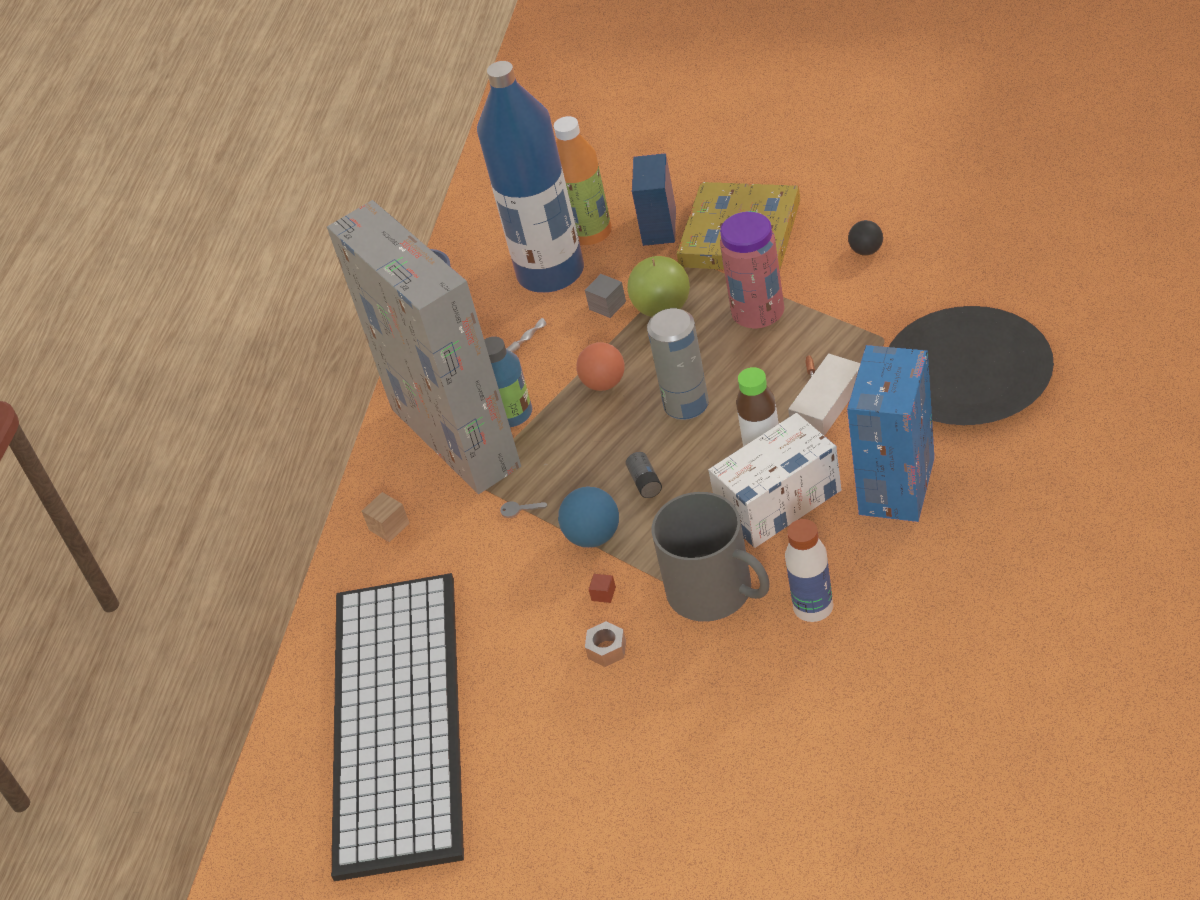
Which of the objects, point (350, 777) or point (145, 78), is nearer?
point (350, 777)

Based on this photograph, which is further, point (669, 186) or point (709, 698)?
point (669, 186)

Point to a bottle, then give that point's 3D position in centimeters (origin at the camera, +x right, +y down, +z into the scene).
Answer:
(582, 182), at (-2.2, -33.1, 240.4)

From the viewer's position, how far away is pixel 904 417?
1.962 meters

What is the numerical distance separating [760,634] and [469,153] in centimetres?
93.8

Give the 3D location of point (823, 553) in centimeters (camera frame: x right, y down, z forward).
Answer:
(22.5, 10.4, 195.4)

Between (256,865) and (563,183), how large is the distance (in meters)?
0.898

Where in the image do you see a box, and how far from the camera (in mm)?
(891,432), 1985 mm

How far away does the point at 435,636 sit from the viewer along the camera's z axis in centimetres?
206.2

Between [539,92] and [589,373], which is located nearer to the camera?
[589,373]

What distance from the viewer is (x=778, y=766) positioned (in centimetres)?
190.0

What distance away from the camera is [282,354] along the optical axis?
352.6cm

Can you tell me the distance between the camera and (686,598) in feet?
6.604

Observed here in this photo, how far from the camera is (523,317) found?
2.405 meters

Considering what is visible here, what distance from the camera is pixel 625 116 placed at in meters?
2.646

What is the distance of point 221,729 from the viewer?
116.74 inches

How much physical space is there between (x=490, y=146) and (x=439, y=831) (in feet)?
2.691

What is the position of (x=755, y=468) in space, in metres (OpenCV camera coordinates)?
(0.166, 0.020, 2.069)

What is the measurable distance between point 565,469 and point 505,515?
3.62 inches
